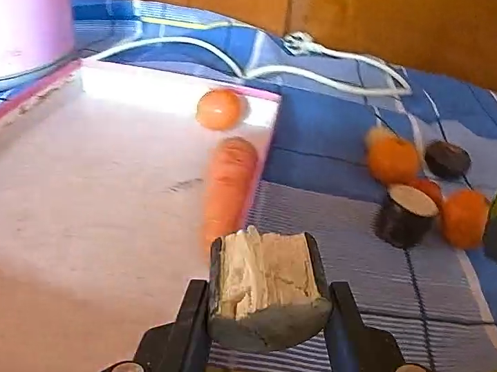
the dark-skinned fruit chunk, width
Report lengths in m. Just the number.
0.028
